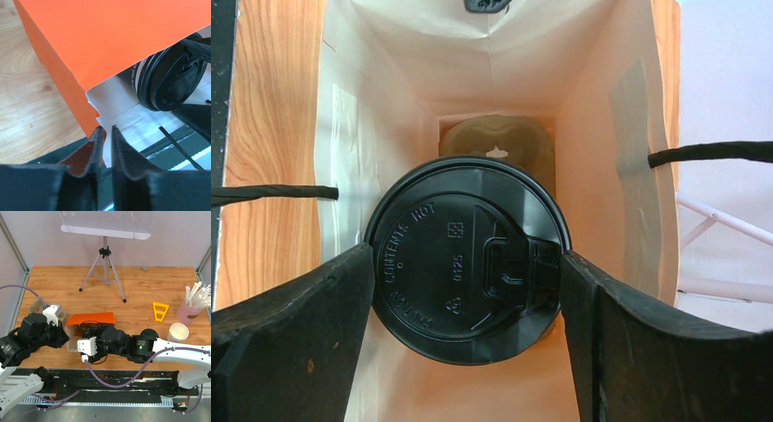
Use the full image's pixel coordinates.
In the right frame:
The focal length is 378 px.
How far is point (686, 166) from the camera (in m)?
0.70
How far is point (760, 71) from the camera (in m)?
0.61
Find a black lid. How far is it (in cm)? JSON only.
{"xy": [464, 254], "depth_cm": 14.9}
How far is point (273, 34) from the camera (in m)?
0.30
